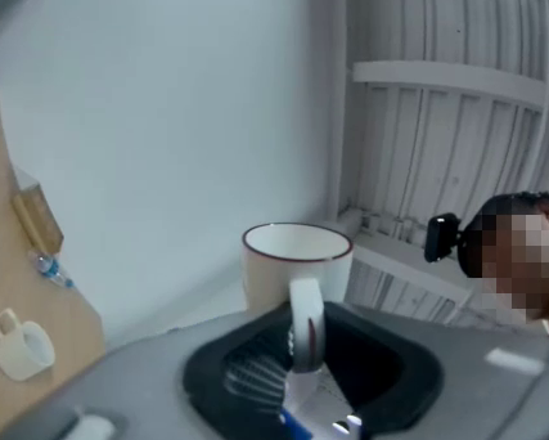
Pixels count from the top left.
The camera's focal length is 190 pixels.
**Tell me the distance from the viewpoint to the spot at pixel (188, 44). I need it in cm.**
62.3 centimeters

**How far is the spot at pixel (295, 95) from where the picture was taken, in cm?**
107.3 centimeters

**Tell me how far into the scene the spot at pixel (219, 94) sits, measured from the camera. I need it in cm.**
81.2 centimeters

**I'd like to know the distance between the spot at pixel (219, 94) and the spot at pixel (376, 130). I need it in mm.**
1327 millimeters

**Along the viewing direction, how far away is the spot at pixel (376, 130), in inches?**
56.9 inches

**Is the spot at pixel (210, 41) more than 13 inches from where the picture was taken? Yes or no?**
yes

